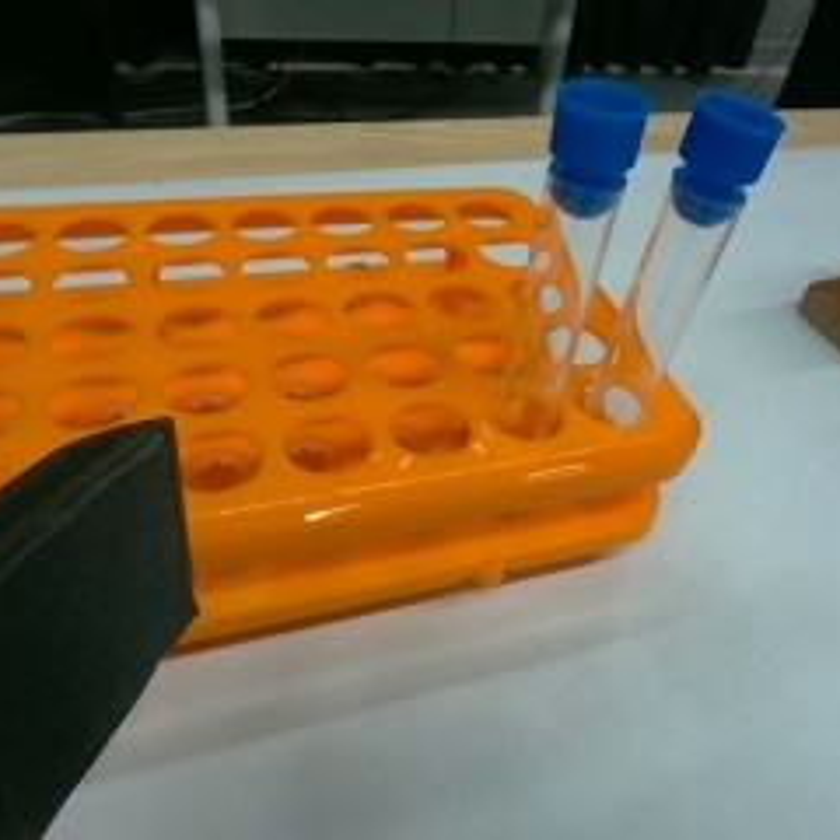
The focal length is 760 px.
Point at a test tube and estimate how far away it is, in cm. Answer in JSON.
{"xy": [736, 131], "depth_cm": 12.8}
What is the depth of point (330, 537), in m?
0.15
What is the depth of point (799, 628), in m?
0.20
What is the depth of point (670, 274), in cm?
15.1
